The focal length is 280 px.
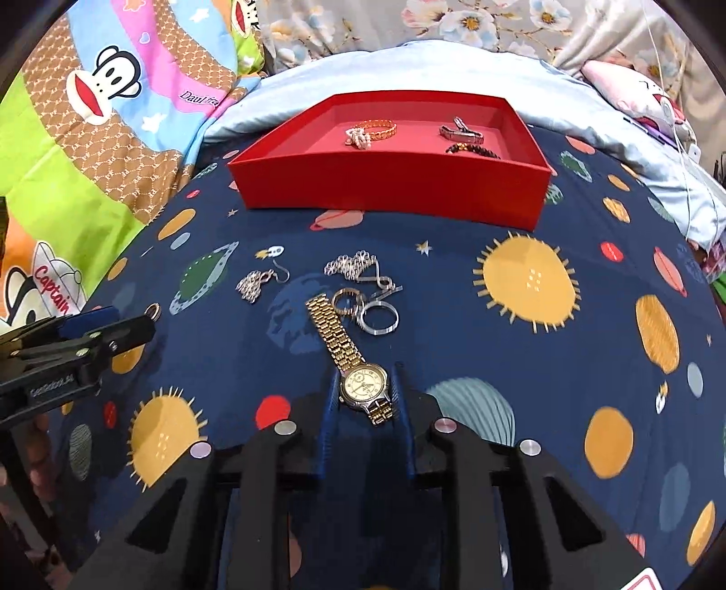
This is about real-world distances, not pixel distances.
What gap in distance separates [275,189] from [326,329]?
0.131 m

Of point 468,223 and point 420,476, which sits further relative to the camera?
point 468,223

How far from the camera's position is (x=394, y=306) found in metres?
0.150

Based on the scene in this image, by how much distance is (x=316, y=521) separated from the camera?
91 mm

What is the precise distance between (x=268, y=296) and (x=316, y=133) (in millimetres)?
254

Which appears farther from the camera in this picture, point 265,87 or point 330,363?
point 265,87

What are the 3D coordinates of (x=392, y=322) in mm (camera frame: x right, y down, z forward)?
(14, 9, 144)

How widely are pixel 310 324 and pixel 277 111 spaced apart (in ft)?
1.316

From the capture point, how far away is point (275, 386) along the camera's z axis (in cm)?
13.2

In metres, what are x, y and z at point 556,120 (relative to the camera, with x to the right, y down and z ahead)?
(0.273, -0.264, 0.263)

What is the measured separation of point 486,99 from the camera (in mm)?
265

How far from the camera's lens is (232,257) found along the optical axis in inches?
7.65

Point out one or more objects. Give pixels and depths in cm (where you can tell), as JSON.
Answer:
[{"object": "gold watch", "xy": [363, 386], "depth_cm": 12.1}, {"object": "red tray", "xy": [390, 191], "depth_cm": 17.9}, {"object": "dark bead bracelet", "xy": [472, 150]}, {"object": "white cable", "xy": [684, 167]}, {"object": "silver drop earring", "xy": [257, 282], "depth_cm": 17.5}]

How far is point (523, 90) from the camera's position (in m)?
0.363

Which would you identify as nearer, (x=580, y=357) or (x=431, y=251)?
(x=580, y=357)

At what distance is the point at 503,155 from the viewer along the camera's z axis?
0.239 meters

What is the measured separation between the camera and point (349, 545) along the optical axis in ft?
0.274

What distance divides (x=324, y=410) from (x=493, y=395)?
7.7cm
